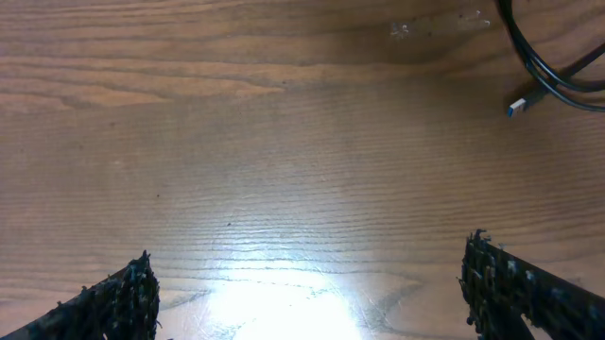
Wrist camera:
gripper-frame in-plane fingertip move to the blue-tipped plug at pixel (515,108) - 18 centimeters to the right, 1 centimeter up
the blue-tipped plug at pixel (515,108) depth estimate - 25 centimeters
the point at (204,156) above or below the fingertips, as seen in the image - above
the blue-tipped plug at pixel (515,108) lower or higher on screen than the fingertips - higher
